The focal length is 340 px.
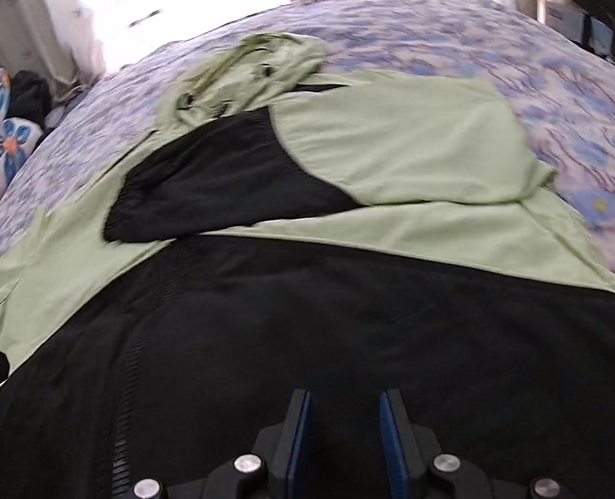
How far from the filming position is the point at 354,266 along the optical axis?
181mm

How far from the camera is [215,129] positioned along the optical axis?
1.118 feet

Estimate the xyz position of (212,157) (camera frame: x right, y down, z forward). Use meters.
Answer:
(-0.096, -0.095, 0.323)

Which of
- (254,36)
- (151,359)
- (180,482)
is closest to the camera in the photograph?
(180,482)

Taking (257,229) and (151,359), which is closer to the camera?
(151,359)

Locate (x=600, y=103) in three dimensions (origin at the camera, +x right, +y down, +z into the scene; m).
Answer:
(0.345, -0.208, 0.272)

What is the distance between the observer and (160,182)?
0.33 m

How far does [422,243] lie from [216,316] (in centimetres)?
12.0

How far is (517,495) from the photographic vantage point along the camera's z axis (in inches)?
2.02

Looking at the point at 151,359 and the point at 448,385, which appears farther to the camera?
the point at 151,359

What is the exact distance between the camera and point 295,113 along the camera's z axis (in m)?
0.34

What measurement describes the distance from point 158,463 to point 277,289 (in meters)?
0.11

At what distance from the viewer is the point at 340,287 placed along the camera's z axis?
17.2 cm

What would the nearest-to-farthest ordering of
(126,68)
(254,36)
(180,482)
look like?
(180,482) → (254,36) → (126,68)

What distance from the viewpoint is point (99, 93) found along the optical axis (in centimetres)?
91.7

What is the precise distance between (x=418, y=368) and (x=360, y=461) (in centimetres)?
4.7

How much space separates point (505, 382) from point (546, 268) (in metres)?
0.07

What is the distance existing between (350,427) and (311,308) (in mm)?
64

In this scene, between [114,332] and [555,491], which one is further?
[114,332]

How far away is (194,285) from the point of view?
0.21 meters

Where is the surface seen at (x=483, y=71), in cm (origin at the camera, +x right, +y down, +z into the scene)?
(21.9, -25.0, 36.1)

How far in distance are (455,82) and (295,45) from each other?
1.050ft

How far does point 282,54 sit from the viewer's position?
0.46 meters
